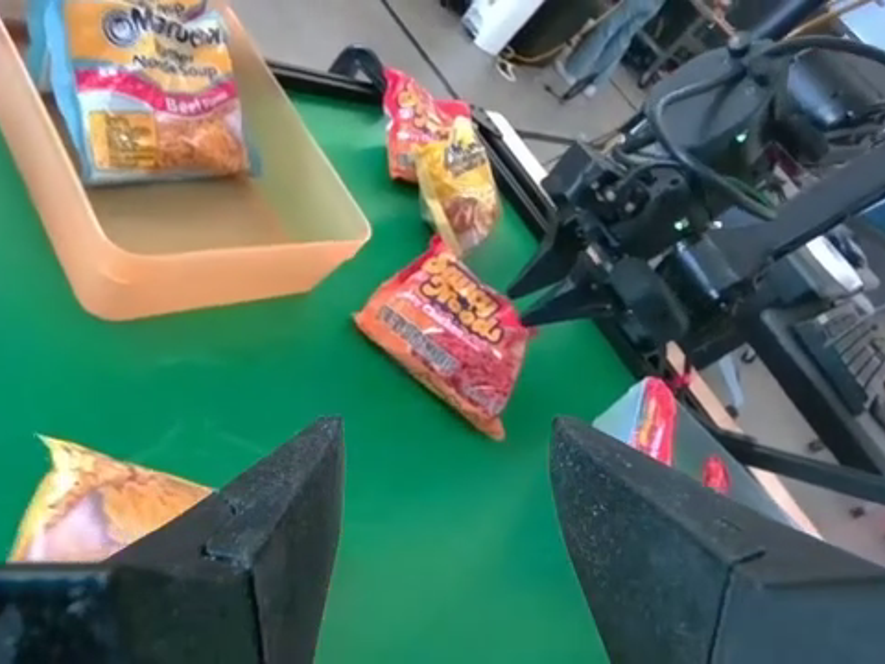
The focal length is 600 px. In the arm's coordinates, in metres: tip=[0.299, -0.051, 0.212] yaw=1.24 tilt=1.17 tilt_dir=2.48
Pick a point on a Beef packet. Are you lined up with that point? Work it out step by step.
Beef packet: pixel (133, 54)
Spot straight below the gripper: (97, 662)
Gap right in the image ~ -0.096 m (measured parallel to the ground, though from here the point appears right of the landing spot)
Gap up in the image ~ 0.320 m
Image right, in the arm's axes = (cos(yaw), sin(yaw)) = (cos(1.24), sin(1.24)) = (0.325, 0.946)
Image up, in the arm's axes = (-sin(yaw), cos(yaw)) = (-0.946, 0.325)
Move = gap right * image right + gap up * image up = -0.096 * (0.325, 0.946) + 0.320 * (-0.946, 0.325) = (-0.334, 0.013) m
New position = tip + move = (0.299, -0.051) + (-0.334, 0.013) = (-0.035, -0.038) m
Length of the move = sqrt((-0.334)**2 + 0.013**2) = 0.334 m
Lined up (within 0.02 m)? 0.334 >= 0.02, so no
